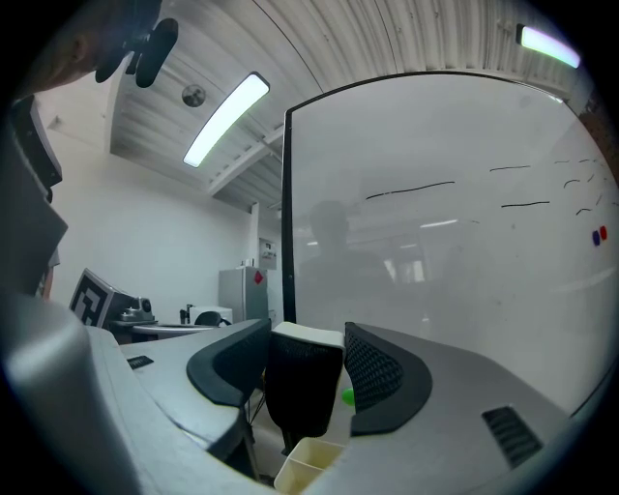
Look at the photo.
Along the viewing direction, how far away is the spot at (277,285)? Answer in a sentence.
The spot at (277,285) sits about 3.02m away.
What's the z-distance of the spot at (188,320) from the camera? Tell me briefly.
Depth: 1.49m.
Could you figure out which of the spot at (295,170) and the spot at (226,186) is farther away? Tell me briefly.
Looks like the spot at (226,186).
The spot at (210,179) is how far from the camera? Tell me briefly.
Approximately 2.18m.
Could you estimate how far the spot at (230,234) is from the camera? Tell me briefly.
Somewhere near 2.56m.
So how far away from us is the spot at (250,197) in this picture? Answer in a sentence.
That's 2.91m.
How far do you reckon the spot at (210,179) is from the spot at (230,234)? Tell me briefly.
approx 1.08m
